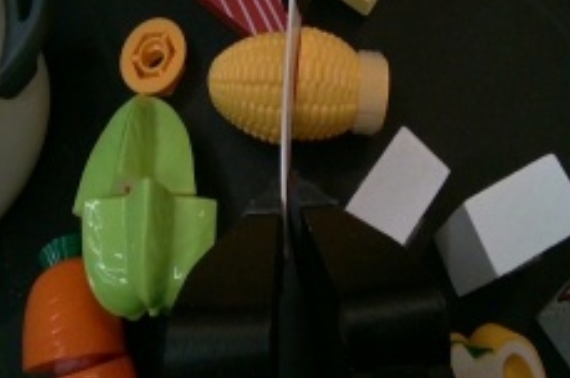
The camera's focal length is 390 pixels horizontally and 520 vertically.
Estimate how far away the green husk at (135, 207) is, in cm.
13.3
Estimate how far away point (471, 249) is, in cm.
13.9
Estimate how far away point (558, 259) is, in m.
0.160
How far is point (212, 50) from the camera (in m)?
0.206
